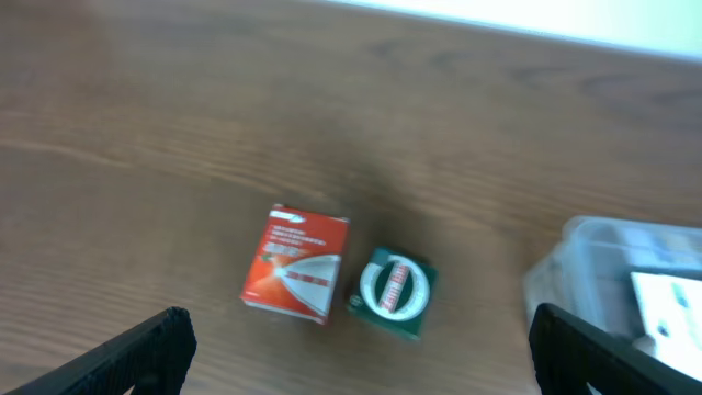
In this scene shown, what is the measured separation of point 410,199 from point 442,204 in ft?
0.112

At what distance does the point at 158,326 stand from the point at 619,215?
45.4cm

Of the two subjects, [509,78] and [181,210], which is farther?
[509,78]

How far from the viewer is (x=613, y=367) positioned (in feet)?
0.213

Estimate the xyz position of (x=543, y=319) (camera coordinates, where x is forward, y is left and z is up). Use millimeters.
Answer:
(89, -47, -30)

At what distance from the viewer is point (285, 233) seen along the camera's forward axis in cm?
31.4

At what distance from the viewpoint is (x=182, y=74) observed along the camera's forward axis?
438mm

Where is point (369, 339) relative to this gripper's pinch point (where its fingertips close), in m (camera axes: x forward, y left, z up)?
(0.210, -0.014, -0.088)

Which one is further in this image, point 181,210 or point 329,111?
point 329,111

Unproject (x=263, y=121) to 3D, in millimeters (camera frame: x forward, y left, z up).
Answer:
(412, 104, 89)

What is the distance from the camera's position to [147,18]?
1.585 feet

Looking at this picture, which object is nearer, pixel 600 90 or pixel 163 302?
pixel 163 302

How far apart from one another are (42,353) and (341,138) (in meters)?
0.329

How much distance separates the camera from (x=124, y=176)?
1.193 ft

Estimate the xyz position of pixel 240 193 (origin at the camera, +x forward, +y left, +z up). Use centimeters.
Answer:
(36.4, 11.6, 0.5)

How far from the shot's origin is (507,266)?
0.348 meters

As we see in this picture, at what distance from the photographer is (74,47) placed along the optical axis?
44.6cm

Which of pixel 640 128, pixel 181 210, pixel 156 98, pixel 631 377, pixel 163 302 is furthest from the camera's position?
pixel 640 128

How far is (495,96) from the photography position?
18.10 inches

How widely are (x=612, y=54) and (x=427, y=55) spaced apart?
285mm

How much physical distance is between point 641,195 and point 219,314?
465 mm

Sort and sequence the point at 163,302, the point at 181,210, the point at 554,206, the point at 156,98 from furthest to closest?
the point at 156,98, the point at 554,206, the point at 181,210, the point at 163,302

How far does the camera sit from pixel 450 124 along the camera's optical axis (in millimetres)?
431

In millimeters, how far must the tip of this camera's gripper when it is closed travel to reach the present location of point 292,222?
232

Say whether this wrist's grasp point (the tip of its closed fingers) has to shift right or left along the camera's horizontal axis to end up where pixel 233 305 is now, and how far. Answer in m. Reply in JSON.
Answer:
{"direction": "left", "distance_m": 0.105}

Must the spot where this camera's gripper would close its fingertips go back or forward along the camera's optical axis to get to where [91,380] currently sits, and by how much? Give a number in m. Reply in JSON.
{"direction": "back", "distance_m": 0.034}

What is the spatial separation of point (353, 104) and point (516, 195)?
8.44 inches
